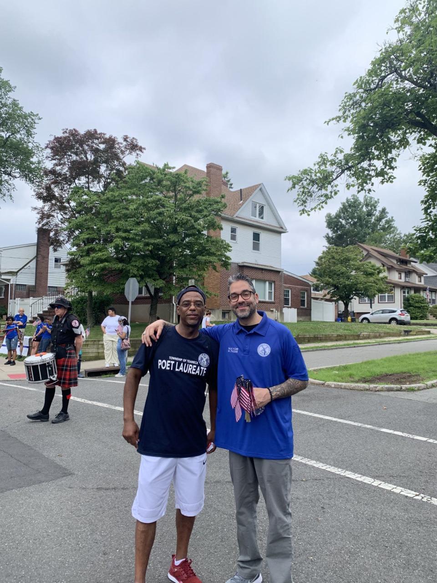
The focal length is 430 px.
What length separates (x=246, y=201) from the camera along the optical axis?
1204 inches

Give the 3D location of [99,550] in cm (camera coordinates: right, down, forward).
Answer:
(-86, 187, 309)

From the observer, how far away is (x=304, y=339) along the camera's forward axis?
22.6 m

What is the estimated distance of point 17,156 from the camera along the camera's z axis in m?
33.7

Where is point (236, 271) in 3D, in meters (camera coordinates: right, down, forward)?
(1.23, -1.32, 28.44)

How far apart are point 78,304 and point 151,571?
78.0 feet

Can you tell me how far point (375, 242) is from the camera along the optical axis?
70.7 meters

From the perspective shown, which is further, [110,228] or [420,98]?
[110,228]

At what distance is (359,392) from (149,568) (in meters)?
7.49

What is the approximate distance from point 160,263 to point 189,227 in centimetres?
235

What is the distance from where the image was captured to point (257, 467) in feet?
8.58

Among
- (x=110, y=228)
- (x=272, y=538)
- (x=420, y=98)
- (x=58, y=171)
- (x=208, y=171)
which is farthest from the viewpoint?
(x=208, y=171)

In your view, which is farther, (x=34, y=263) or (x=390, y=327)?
(x=34, y=263)

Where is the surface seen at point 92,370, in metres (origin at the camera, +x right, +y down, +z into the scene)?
(-3.80, 2.36, 12.86)

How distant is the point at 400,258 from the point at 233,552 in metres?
57.7

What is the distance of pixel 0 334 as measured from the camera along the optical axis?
72.7ft

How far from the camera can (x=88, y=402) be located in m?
8.48

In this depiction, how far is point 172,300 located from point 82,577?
77.6 feet

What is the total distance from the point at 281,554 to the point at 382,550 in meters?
1.06

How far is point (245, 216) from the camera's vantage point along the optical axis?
99.7 ft

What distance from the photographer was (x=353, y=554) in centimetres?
304

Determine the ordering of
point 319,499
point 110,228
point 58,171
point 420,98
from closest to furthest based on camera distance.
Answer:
point 319,499 < point 420,98 < point 110,228 < point 58,171
